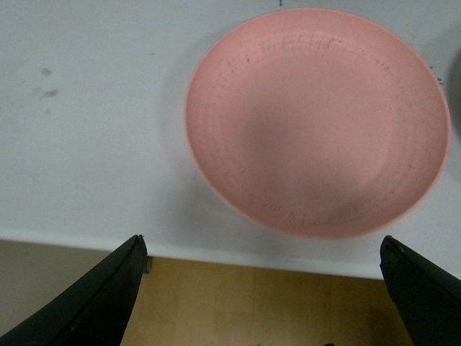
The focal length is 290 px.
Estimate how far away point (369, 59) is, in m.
0.28
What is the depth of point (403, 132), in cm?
26.1
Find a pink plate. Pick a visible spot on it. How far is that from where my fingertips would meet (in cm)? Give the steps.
Where the fingertips would meet: at (255, 237), depth ≈ 10.2 cm
Pink plate: at (317, 119), depth ≈ 27.3 cm
Ahead = object depth − fingertip depth = 27.3 − 10.2 = 17.1 cm
Right of the fingertips ≈ 7.4 cm
Down from the fingertips ≈ -7.6 cm
Straight-line distance = √(ahead² + right² + down²) = √(17.1² + 7.4² + (-7.6)²) = 20.1 cm
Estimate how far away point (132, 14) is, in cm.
33.0
